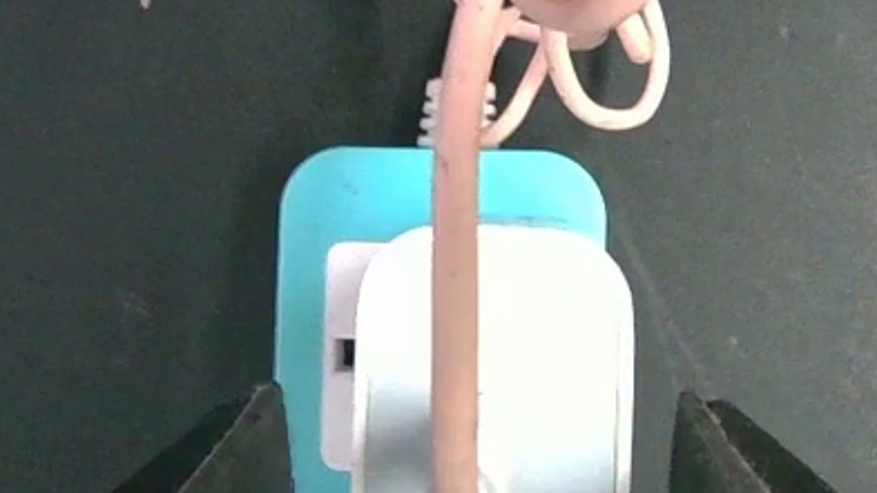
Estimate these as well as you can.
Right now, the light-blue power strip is 5 cm from the gripper tips.
